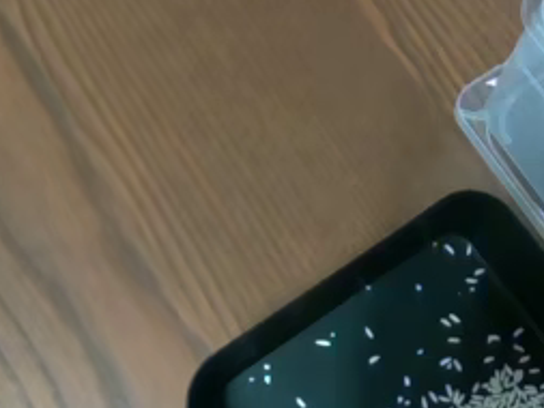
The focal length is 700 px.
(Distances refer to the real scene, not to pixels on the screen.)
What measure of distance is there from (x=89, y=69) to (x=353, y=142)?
0.154 m

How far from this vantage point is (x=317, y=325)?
13.95 inches

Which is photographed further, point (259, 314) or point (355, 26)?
point (355, 26)

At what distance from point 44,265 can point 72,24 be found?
14.4 centimetres

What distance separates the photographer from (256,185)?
1.257 ft

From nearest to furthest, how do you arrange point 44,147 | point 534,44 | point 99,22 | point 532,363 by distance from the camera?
point 534,44
point 532,363
point 44,147
point 99,22

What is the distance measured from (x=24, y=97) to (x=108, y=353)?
0.150 m

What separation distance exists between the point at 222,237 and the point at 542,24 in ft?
0.617

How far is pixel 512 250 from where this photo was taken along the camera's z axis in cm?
37.2

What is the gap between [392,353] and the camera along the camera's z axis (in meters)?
0.351

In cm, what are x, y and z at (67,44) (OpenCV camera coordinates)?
(-11.5, -9.0, 40.8)

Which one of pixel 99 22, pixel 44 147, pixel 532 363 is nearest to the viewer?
pixel 532 363

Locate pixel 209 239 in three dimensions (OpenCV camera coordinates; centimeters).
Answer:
(-3.2, 1.9, 37.0)

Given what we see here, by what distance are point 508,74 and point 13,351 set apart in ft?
0.938

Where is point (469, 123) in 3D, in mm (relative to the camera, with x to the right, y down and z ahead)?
(116, -47, 405)

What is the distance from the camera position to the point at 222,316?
1.166 feet

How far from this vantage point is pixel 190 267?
14.32 inches

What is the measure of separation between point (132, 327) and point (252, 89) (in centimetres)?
15.0

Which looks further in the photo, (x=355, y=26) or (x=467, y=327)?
(x=355, y=26)

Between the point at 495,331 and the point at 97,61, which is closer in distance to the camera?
the point at 495,331

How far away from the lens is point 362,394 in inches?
13.51

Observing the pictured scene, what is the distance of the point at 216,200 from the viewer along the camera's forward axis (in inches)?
14.89

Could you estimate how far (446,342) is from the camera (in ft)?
1.164
